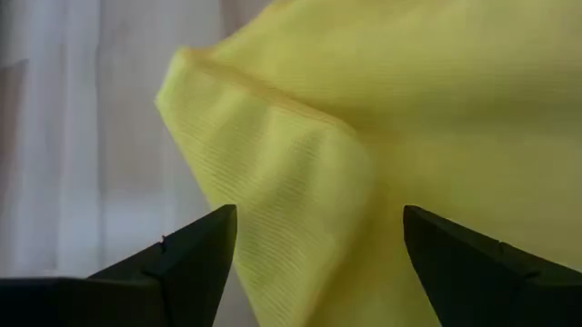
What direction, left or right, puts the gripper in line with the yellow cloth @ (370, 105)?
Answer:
My answer: right.
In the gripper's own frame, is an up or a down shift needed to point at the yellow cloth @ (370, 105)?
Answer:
Move up.
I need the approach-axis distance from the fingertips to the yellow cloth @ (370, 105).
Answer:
The yellow cloth @ (370, 105): 3.0 centimetres.
